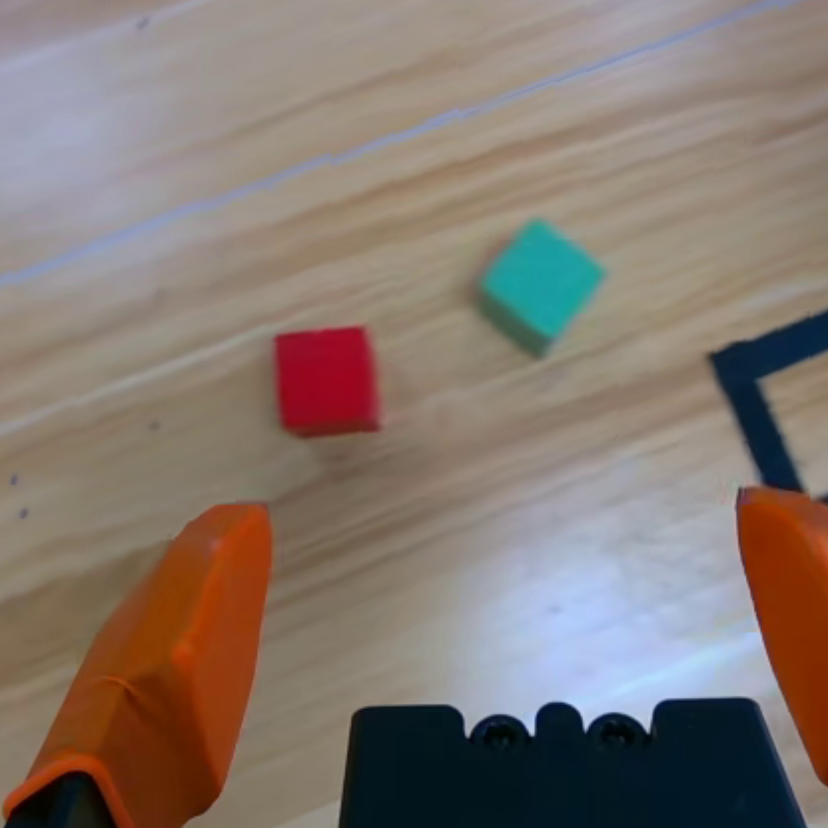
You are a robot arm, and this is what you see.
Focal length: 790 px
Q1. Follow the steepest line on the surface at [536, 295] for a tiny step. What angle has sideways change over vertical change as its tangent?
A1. 88 deg

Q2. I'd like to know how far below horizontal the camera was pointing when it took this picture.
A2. 81 deg

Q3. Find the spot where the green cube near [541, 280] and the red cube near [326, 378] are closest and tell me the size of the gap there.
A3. 51mm

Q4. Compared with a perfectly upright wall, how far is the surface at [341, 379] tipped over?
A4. 89 deg

